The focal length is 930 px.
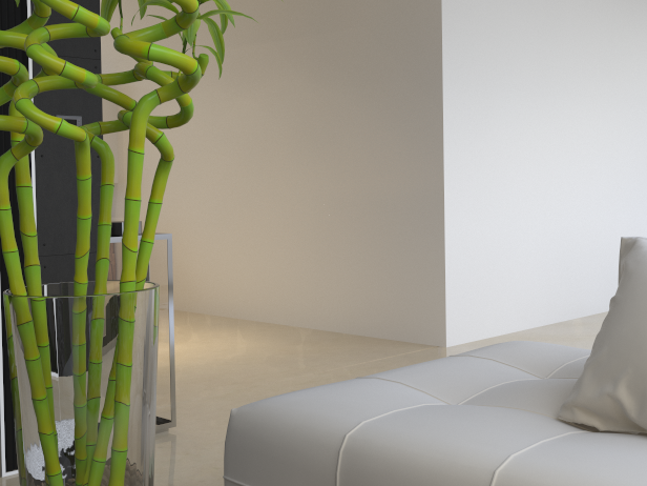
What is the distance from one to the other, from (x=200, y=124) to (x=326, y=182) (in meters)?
1.60

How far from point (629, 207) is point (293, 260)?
2.90m

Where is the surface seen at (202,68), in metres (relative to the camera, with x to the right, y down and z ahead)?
(-0.18, -0.26, 1.40)

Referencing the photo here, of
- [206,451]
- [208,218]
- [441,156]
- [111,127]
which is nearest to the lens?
[111,127]

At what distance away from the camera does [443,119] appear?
19.6 ft

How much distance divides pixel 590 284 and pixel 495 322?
129cm

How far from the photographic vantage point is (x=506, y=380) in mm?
2827

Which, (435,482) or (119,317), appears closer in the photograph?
(119,317)

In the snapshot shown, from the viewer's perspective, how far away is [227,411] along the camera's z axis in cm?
452

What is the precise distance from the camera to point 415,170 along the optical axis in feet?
20.2

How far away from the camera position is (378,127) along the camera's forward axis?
6.38 metres

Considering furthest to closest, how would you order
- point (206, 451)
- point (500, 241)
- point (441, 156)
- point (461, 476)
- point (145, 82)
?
point (145, 82) > point (500, 241) > point (441, 156) > point (206, 451) > point (461, 476)

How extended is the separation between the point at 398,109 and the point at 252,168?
1.60m

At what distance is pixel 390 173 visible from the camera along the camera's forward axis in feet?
20.8

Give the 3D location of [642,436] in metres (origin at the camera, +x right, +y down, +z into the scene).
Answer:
(0.74, 0.45, 2.13)

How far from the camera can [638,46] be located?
25.3 feet

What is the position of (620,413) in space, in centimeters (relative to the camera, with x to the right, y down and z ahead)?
(71, 41, 219)

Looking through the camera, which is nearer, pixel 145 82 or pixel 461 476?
pixel 461 476

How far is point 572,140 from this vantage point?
7051 millimetres

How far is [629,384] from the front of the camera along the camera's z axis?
6.96 ft

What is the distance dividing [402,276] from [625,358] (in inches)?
164

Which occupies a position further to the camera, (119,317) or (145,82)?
(145,82)

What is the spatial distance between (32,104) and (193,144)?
6945 millimetres
